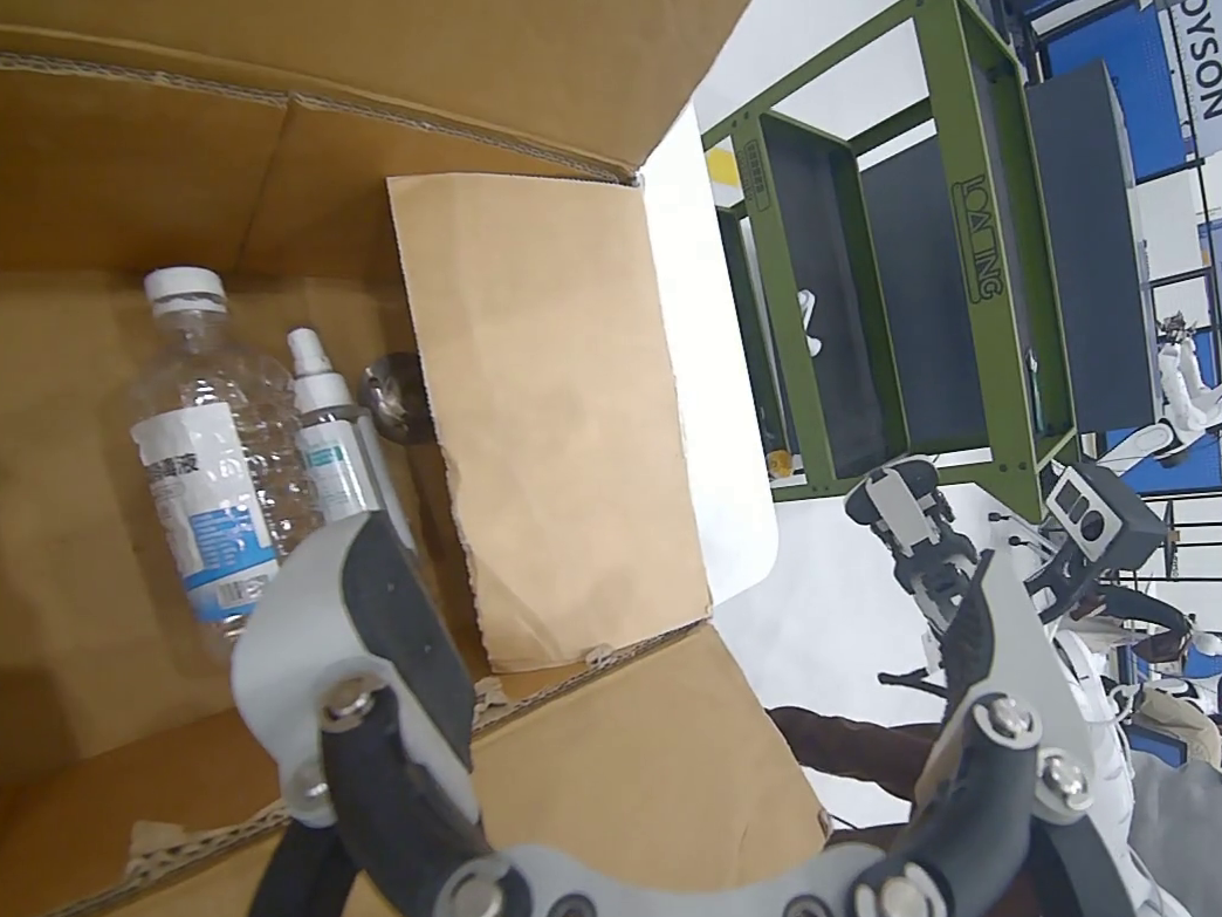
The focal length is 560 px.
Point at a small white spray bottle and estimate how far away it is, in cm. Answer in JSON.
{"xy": [330, 444], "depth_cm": 27.5}
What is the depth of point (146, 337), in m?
0.241
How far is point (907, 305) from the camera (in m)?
1.246
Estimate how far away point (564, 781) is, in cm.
20.2
